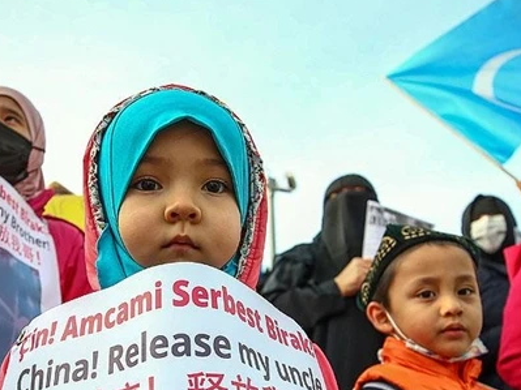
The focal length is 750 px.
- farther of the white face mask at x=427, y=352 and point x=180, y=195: The white face mask at x=427, y=352.
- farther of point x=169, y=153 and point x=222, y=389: Point x=169, y=153.
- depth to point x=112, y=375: 66.3 cm.
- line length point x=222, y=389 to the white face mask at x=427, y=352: 67.0 cm.
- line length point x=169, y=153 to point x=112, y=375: 25.6 cm.
